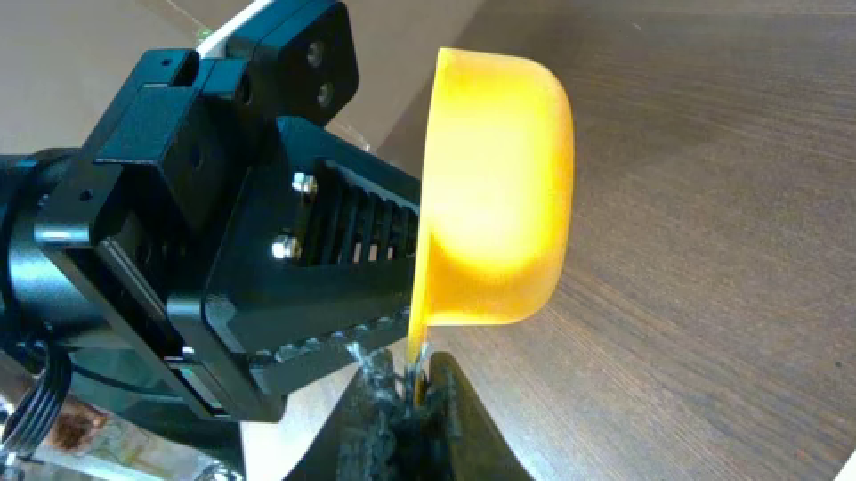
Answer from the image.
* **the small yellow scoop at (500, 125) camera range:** 10.8 cm.
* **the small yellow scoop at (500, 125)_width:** 2.9 cm.
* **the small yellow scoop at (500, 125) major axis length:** 5.3 cm.
